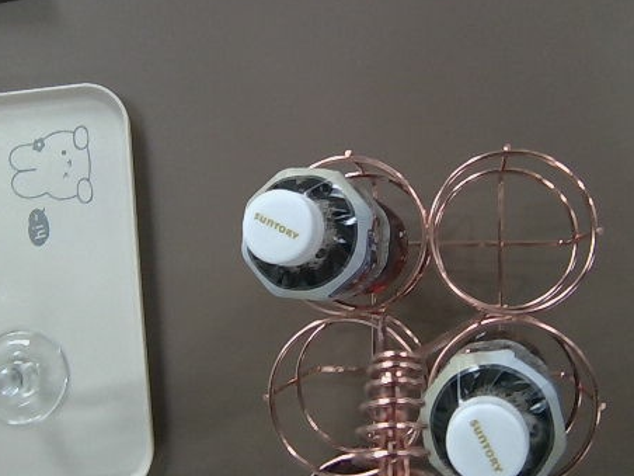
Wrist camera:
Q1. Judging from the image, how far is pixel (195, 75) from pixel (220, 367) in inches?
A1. About 8.9 inches

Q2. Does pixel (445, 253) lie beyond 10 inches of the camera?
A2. Yes

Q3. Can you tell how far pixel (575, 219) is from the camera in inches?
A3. About 19.0 inches

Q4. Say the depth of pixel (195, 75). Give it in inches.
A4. About 20.1 inches

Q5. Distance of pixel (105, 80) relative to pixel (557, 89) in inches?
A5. About 13.8 inches

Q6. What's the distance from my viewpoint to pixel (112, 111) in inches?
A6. About 20.1 inches

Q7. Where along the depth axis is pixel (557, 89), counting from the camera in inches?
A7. About 19.3 inches

